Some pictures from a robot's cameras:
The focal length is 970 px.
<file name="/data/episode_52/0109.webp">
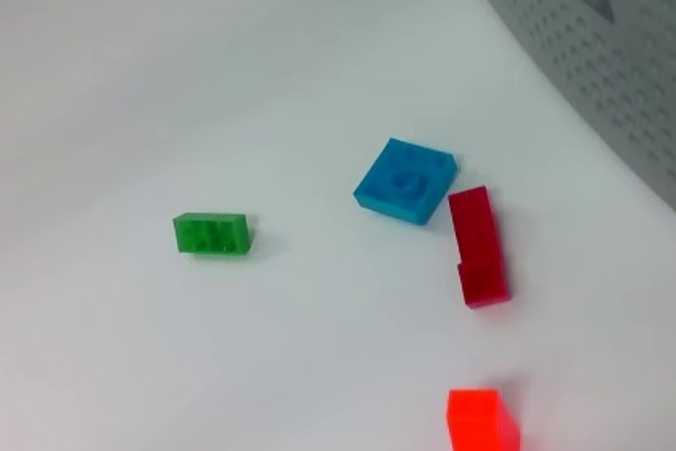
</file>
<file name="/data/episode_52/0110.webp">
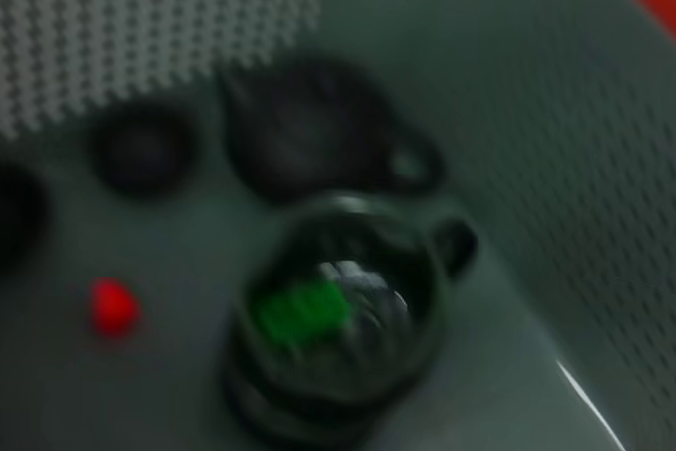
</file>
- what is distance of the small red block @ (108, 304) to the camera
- I'd estimate 39.8 centimetres.
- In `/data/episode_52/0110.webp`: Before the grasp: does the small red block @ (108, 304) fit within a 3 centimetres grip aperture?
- Yep
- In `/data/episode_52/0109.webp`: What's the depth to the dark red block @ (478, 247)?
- Roughly 36.7 centimetres.
